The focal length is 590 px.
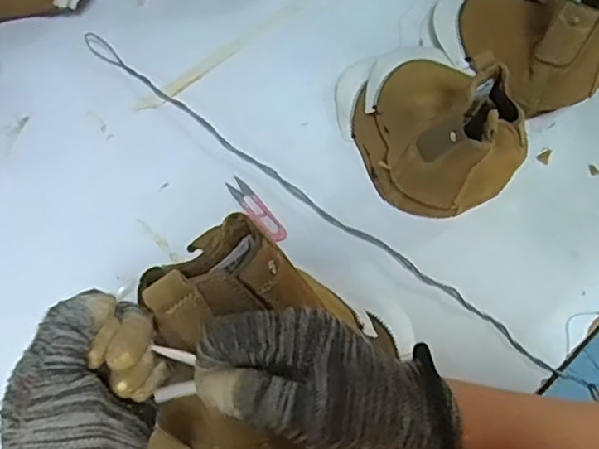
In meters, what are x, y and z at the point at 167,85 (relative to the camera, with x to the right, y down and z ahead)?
(-0.175, -0.185, 0.794)

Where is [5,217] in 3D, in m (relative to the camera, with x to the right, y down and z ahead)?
(-0.376, -0.009, 0.767)

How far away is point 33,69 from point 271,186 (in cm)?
37.4

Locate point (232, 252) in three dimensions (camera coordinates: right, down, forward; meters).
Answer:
(-0.045, 0.019, 0.400)

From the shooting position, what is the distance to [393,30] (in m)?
0.85

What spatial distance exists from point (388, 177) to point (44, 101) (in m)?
0.47

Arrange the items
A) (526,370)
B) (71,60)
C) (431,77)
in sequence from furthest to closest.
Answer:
(71,60) > (431,77) > (526,370)

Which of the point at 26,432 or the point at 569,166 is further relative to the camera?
the point at 569,166

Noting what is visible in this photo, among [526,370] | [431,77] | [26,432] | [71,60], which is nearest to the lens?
[26,432]

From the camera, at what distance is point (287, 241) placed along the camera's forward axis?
711mm

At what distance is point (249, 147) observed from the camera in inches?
29.78

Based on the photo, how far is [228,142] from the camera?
2.492ft

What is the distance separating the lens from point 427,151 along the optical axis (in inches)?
25.33

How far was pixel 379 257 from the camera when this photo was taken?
0.69 meters

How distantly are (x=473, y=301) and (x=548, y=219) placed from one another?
0.515ft

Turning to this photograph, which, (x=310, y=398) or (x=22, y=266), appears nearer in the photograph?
(x=310, y=398)

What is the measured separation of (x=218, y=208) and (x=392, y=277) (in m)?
0.23

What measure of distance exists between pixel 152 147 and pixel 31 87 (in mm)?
193

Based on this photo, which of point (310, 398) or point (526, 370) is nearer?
point (310, 398)

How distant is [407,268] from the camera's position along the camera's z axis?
27.17 inches

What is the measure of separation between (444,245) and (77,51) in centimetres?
55.6

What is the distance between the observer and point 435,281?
26.99 inches

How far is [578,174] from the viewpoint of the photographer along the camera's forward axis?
76.5 cm
